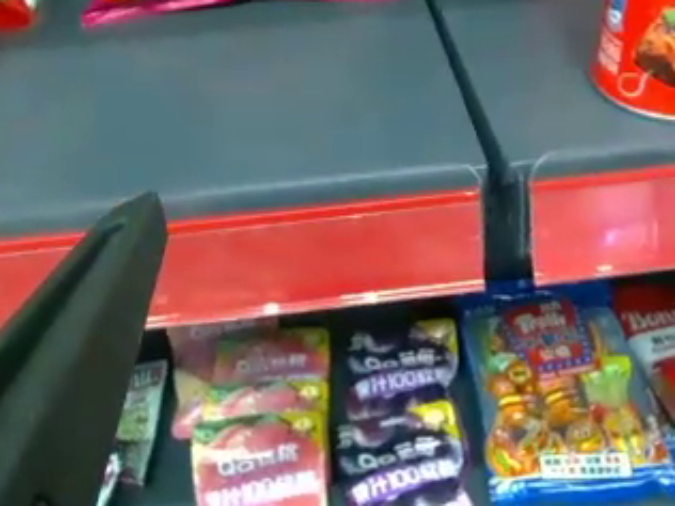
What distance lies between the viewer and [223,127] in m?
0.291

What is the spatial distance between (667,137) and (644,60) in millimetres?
34

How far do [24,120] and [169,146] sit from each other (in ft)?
0.249

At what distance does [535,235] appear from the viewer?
25.7 cm

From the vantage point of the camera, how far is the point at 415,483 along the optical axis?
59.4cm

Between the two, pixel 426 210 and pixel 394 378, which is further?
pixel 394 378

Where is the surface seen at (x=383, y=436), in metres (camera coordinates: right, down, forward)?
(0.043, 0.169, 0.632)

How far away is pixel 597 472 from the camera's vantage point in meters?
0.568

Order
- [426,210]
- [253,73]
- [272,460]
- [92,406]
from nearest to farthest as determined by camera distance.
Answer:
[92,406] → [426,210] → [253,73] → [272,460]

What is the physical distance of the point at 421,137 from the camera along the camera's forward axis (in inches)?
10.66

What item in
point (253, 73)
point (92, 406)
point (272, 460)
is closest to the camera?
point (92, 406)

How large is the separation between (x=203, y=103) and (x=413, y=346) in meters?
0.437

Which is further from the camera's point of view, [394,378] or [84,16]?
[394,378]

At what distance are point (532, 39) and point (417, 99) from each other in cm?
7.7

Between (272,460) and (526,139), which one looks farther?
(272,460)

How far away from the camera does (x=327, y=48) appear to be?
0.339 m

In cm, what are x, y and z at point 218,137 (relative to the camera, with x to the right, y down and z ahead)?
(-4.7, -4.7, 28.6)

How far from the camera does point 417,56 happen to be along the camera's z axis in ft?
1.064

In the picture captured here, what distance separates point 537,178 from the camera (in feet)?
0.825

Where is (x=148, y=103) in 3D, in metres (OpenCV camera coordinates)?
(-0.083, -0.066, 0.313)

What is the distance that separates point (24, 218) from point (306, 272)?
0.338ft

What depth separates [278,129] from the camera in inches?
11.24

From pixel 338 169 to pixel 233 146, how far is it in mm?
48
